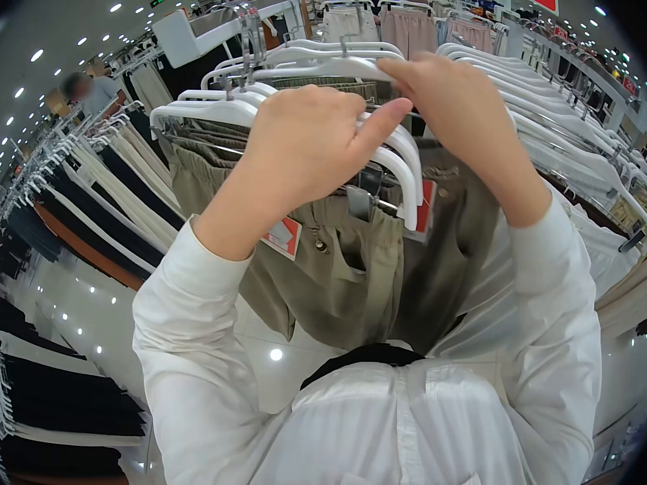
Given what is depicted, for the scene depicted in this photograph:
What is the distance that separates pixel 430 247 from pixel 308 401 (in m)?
0.25

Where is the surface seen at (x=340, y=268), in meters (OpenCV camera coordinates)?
(0.020, 0.031, 0.299)

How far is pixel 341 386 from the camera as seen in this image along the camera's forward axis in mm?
237

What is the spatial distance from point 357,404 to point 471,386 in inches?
4.99

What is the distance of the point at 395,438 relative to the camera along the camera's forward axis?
0.17 metres

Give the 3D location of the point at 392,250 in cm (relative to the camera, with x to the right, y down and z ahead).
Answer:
(6.6, 0.8, 23.1)

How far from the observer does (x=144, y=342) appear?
191mm

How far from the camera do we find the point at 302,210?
23.5cm

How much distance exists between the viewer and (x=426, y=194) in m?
0.27

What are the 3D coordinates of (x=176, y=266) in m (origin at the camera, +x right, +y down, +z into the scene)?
(-0.119, 0.019, 0.176)

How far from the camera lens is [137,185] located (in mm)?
1062

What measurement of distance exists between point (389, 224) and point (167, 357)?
0.785 feet

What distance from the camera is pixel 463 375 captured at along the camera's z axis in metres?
0.21

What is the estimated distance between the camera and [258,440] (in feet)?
0.58

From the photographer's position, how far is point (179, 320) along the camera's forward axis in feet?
0.61
